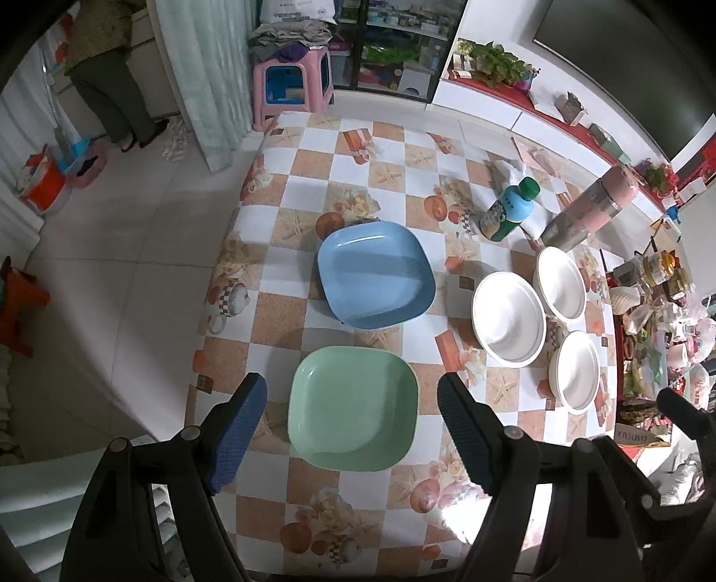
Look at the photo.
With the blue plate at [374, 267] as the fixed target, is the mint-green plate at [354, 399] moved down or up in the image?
up

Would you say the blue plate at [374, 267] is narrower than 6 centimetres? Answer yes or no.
no

